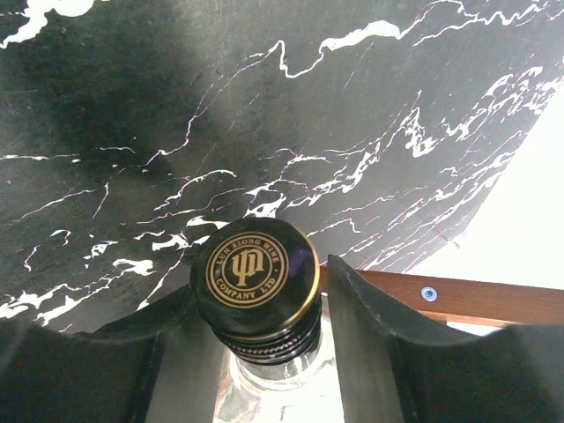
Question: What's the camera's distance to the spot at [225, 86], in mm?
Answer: 131

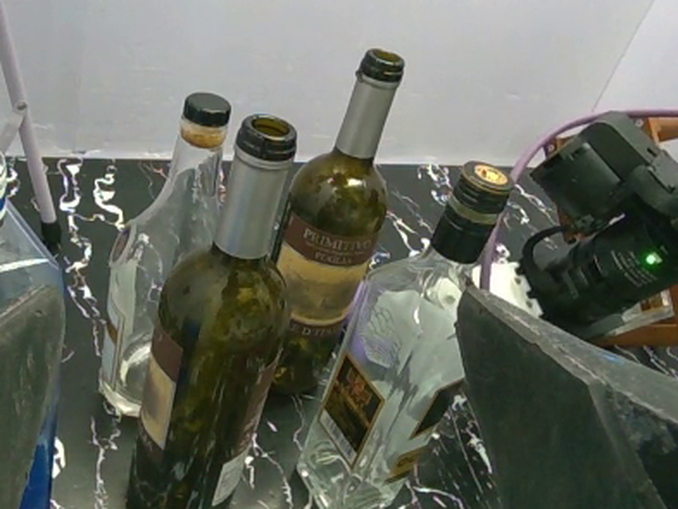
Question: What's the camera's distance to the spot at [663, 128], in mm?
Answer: 719

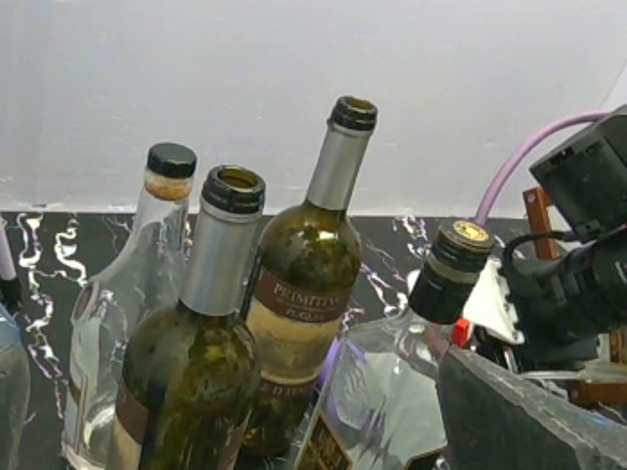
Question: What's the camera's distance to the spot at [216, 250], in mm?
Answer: 323

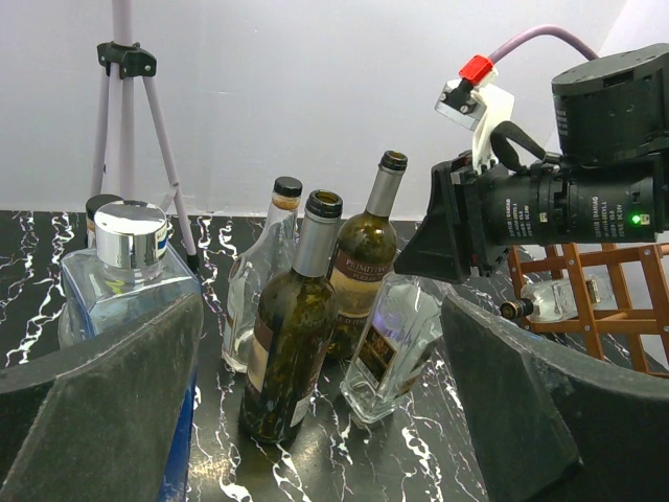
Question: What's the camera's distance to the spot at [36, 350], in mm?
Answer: 477

